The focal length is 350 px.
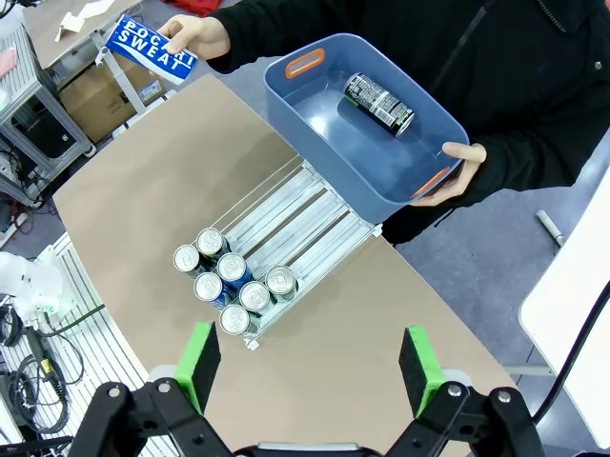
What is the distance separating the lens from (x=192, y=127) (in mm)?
851

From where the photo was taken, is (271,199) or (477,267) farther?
(477,267)

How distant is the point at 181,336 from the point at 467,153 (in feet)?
2.131

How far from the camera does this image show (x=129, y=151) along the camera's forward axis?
834mm

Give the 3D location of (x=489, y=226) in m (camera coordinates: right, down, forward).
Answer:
(1.053, -0.068, 1.747)

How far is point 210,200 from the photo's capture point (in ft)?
2.575

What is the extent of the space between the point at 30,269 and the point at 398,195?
3.040 ft

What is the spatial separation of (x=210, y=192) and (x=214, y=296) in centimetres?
31.0

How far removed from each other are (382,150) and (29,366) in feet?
3.799

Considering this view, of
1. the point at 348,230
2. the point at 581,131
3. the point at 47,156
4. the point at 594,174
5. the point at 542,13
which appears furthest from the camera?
the point at 594,174

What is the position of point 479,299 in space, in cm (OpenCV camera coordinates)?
(93.3, 32.4, 163.1)

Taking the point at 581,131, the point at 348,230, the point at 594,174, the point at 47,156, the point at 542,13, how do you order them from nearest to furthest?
the point at 542,13 → the point at 581,131 → the point at 348,230 → the point at 47,156 → the point at 594,174

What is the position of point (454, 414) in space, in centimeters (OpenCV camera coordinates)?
(5.1, 6.0, 9.8)

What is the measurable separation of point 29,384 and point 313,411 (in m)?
0.889

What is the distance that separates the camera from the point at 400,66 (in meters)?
0.579

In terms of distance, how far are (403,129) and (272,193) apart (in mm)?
369

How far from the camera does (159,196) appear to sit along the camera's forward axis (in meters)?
0.791

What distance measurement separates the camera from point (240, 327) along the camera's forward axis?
559 millimetres

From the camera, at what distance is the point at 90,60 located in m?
1.655

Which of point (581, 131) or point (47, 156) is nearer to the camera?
point (581, 131)

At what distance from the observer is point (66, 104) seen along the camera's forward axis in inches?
61.00

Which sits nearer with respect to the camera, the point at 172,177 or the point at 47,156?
the point at 172,177

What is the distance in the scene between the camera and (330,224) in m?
0.757
